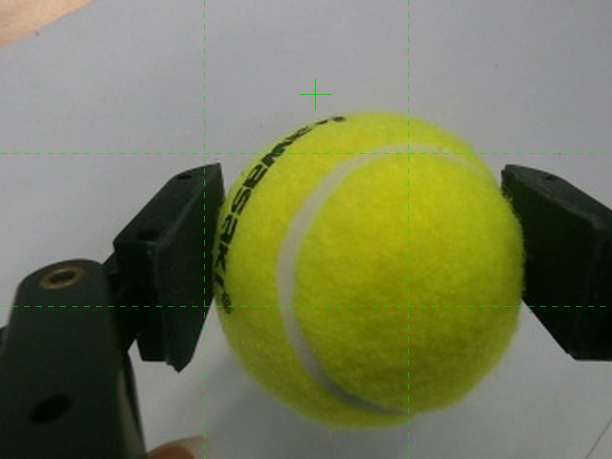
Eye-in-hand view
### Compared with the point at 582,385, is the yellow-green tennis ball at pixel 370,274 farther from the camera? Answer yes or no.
No

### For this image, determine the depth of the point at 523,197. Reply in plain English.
Approximately 9.3 cm.

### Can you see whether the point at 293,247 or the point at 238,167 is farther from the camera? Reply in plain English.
The point at 238,167 is the more distant one.

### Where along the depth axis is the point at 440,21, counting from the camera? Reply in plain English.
22.1 cm from the camera.

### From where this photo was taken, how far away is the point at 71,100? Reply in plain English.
The depth is 19.6 cm.

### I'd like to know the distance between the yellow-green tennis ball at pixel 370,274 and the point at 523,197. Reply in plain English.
Looks like 5.6 cm.

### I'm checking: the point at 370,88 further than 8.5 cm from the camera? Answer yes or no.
Yes

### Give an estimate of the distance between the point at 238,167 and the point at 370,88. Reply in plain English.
7.6 cm

